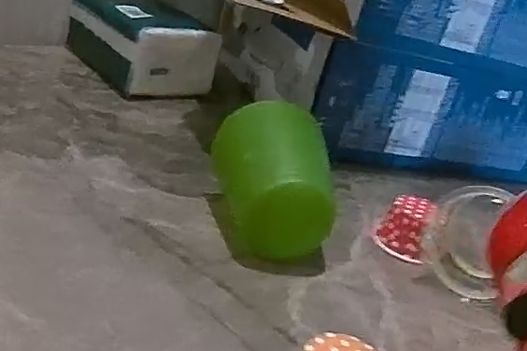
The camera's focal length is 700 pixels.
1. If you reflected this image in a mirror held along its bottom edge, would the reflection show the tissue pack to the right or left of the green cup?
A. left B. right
A. left
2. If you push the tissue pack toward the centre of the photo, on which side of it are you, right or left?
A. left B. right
A. left
